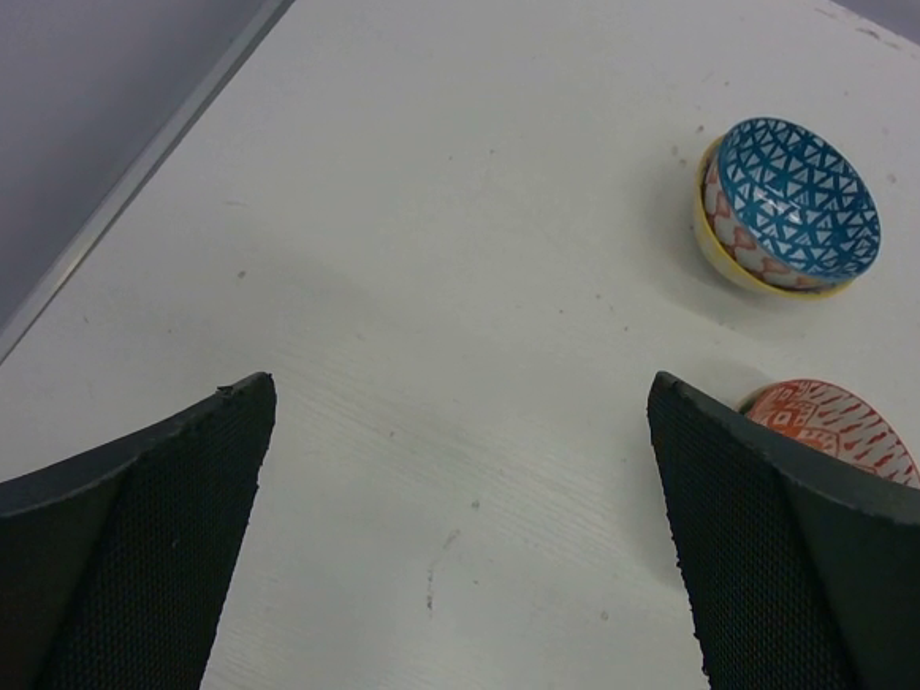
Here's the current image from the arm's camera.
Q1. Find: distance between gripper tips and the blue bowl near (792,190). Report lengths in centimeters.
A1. 36.5

